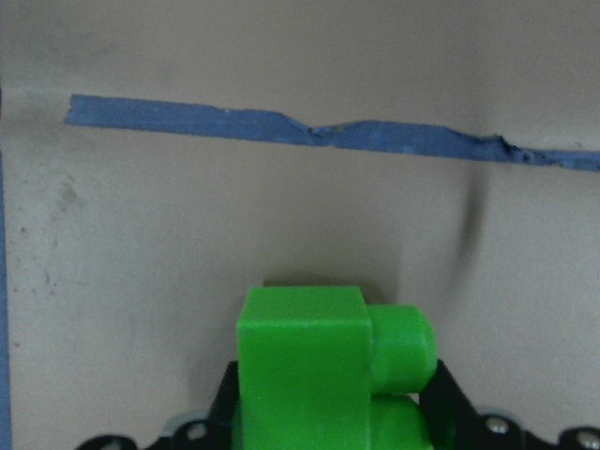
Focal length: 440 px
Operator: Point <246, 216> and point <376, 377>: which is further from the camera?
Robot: Looks like point <246, 216>.
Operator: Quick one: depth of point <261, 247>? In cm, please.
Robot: Roughly 15.4 cm from the viewpoint.
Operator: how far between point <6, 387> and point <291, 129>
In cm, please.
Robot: Straight line: 14.7 cm.
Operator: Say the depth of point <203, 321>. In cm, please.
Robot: Around 16.0 cm.
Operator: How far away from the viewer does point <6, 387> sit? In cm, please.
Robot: 16.6 cm.
